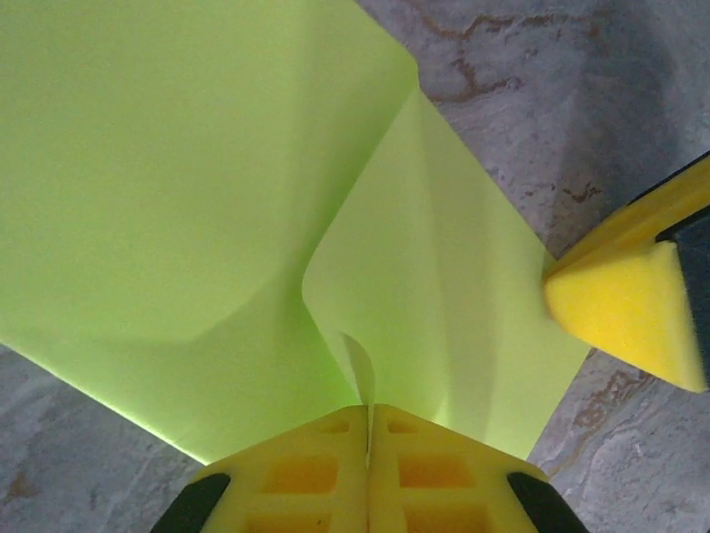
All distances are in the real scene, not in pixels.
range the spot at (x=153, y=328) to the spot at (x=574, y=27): 139 mm
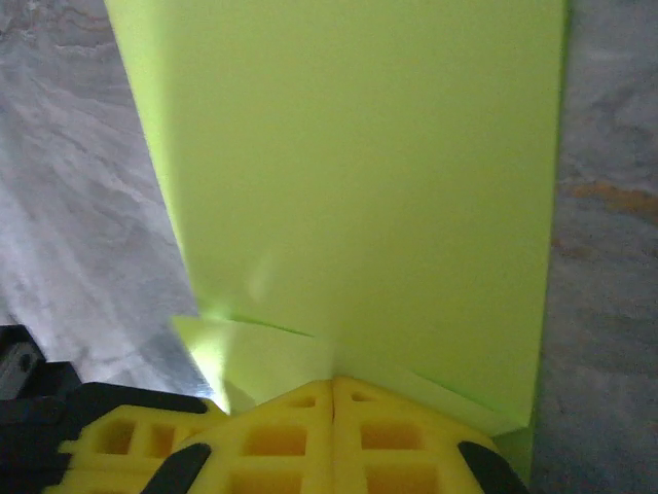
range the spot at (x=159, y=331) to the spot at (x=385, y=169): 136 mm
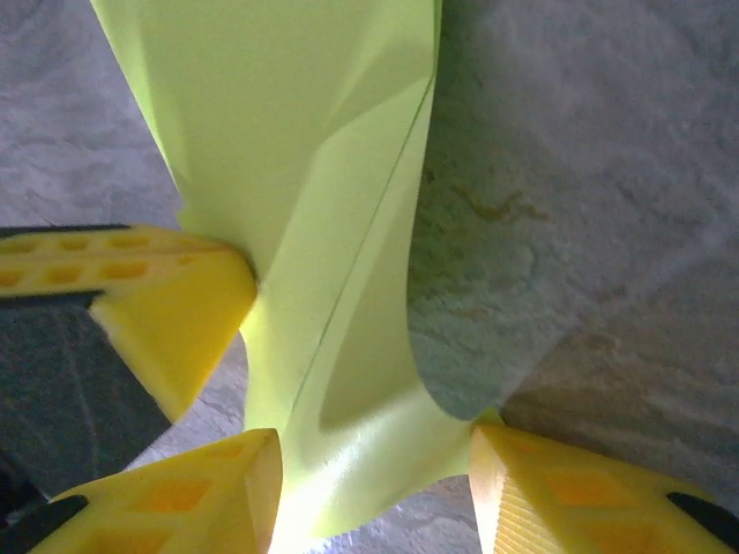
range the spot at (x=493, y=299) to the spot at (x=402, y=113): 36 mm
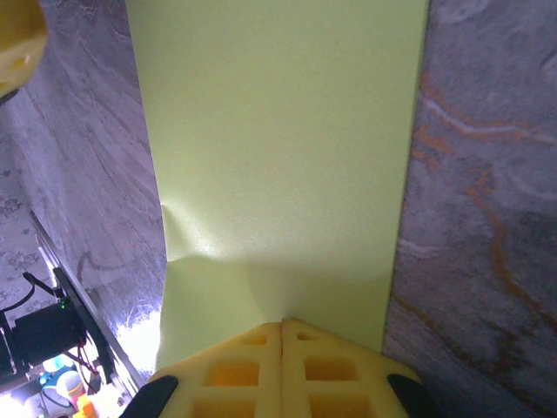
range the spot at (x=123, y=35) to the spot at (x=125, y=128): 37 mm
